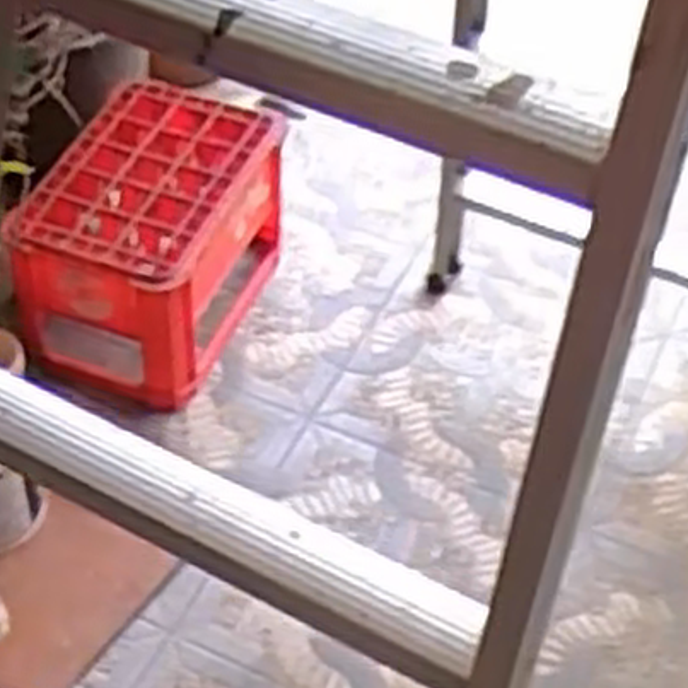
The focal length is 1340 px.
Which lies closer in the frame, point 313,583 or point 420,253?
point 313,583

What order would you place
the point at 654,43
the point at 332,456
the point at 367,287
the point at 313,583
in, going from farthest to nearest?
the point at 367,287 > the point at 332,456 > the point at 313,583 > the point at 654,43

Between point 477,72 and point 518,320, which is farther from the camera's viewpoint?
point 518,320

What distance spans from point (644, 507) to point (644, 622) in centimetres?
17.2

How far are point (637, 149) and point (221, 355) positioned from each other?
1472 mm

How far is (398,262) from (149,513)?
1.364 meters

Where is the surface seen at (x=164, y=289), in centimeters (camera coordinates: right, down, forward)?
(-23.7, -7.2, 176.4)

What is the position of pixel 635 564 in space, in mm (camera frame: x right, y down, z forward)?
(371, 284, 1773)

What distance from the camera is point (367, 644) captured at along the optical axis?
2.495 feet

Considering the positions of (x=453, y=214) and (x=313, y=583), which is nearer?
(x=313, y=583)

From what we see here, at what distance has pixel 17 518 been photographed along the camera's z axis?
166.5 cm

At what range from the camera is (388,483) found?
1.846 meters

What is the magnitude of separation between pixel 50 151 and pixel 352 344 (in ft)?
1.729

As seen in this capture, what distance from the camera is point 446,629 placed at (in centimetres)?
75.4

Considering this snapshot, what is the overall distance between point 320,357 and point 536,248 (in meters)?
0.365

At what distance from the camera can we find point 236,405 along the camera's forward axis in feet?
6.300

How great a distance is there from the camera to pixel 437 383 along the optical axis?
1968 mm

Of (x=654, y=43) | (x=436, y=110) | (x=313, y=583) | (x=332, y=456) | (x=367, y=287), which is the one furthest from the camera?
(x=367, y=287)

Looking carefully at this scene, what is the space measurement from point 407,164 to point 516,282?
0.890ft

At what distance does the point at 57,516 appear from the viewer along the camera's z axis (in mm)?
1687

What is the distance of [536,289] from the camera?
6.911ft

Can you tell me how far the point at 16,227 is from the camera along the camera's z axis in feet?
5.875

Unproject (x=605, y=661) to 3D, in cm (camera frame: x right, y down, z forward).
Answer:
(31.7, 38.9, 167.7)
